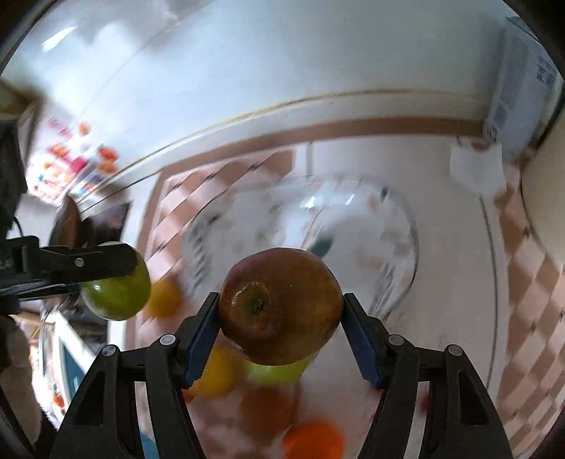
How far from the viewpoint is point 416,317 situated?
0.173 metres

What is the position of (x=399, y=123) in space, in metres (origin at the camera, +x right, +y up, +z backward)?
(0.167, 0.164, -0.241)

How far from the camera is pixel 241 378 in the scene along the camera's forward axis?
21.5 cm

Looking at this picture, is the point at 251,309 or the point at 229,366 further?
the point at 229,366

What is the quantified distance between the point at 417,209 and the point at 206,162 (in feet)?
1.092

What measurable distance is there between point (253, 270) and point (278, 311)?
0.021m

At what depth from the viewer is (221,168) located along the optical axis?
0.329 metres

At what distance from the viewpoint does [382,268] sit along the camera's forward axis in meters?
0.193

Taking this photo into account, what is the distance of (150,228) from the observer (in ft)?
1.171

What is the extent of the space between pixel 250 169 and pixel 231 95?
4.58 inches

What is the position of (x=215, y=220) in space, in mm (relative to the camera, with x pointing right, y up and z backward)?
(-86, 26, -278)

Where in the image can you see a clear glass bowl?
[405, 247]

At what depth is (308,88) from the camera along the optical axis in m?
0.239

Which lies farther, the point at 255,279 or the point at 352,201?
the point at 352,201

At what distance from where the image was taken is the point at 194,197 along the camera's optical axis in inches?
13.10

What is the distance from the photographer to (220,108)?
0.911 feet

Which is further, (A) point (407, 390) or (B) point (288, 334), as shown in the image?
(B) point (288, 334)

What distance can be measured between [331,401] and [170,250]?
30.9 centimetres

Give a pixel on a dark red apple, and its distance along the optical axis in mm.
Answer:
(282, 317), 85 mm
